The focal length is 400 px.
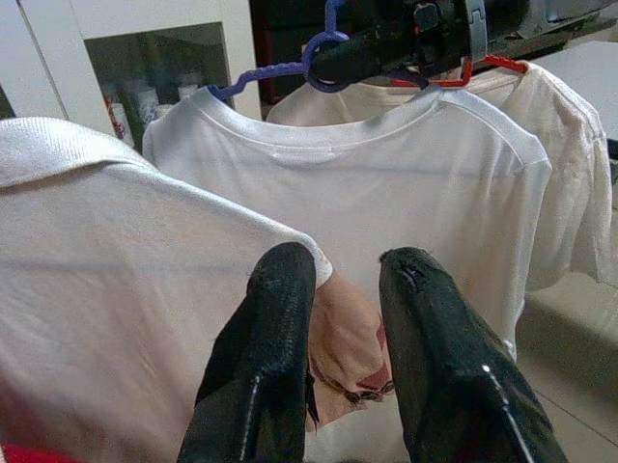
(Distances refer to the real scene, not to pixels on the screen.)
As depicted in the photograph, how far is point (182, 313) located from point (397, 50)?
22.7cm

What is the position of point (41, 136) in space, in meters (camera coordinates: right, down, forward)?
(-0.129, -0.046, 0.184)

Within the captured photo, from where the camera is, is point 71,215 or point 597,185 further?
point 597,185

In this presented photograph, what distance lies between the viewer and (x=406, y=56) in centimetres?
26.9

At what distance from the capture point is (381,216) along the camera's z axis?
0.37 metres

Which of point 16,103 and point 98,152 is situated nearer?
point 98,152

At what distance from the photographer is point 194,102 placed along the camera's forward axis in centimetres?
35.1

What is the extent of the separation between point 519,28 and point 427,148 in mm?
115

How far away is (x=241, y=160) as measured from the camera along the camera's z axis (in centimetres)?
36.8

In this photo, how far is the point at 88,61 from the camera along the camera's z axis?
625mm

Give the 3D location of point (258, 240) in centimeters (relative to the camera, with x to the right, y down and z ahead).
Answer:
(-2.8, 0.5, 20.7)

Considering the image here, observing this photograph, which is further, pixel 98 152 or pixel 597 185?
pixel 597 185

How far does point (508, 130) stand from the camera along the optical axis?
0.32m

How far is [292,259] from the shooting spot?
88mm

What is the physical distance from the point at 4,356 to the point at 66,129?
188 mm

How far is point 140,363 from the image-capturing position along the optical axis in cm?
28.6

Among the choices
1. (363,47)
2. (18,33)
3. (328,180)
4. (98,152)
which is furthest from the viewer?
(18,33)

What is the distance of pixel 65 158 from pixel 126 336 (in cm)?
13.9

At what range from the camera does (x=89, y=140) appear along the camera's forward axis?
191 mm

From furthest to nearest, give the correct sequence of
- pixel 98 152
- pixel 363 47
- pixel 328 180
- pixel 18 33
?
pixel 18 33
pixel 328 180
pixel 363 47
pixel 98 152

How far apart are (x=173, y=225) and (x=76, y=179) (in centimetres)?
5.1

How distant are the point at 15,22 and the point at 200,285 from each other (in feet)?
1.88

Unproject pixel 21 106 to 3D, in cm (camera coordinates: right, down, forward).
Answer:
(-44.5, -19.3, 59.3)
